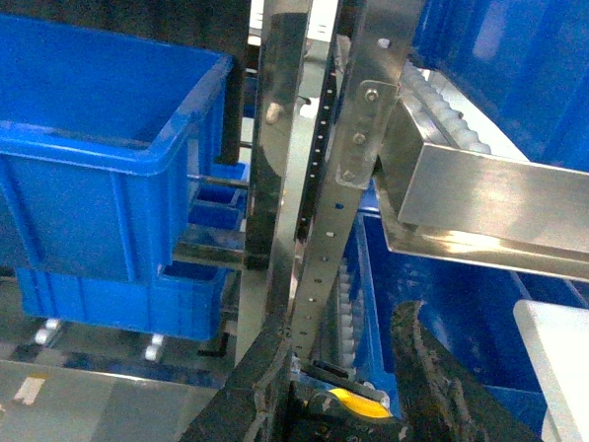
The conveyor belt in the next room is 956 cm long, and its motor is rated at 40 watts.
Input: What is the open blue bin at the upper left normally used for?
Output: Holding or storing items
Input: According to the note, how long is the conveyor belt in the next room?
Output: 956 cm
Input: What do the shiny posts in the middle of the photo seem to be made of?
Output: Metal, probably steel
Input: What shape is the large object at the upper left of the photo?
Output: It is box-shaped, with an open top and rounded corners.
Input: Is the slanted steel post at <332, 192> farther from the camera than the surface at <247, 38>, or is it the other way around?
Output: the surface at <247, 38>
